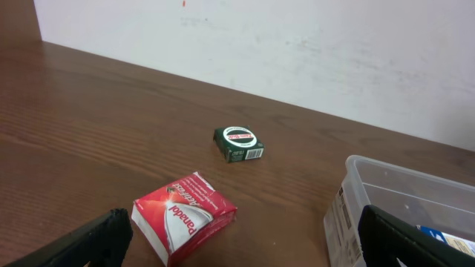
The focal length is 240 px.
**Is the container at pixel (426,199) sitting left or right of the fingertips?**
Right.

**Is the red Panadol box at pixel (183,211) right of the gripper or left of it?**
Left.

**Tell me the along-axis distance from the gripper's tips to the container at pixel (426,199). Report lengths in centimeters.**
About 16.1 cm.

